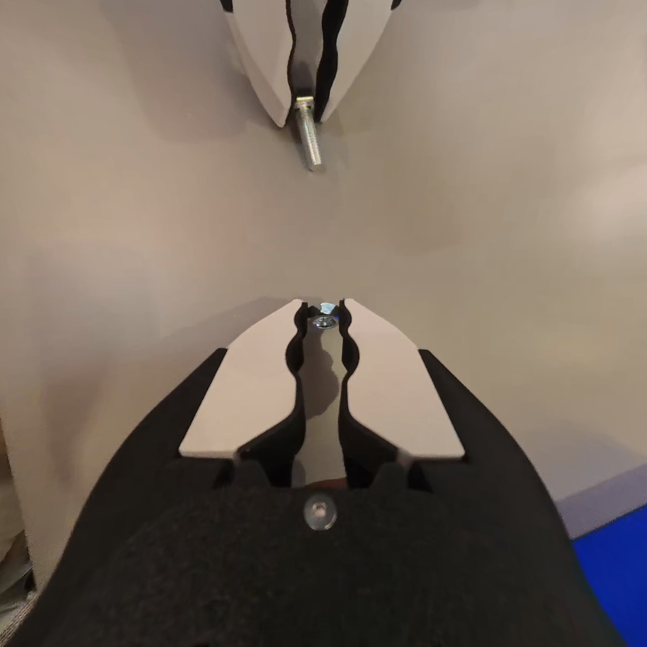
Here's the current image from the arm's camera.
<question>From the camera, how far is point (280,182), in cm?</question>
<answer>16.0 cm</answer>
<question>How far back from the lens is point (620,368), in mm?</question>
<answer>214 mm</answer>
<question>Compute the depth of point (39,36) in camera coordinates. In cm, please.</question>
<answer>13.4 cm</answer>
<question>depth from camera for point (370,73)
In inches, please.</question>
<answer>6.8 in</answer>
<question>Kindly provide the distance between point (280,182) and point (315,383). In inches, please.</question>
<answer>4.7 in</answer>
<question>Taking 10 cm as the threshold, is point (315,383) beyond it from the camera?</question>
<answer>yes</answer>
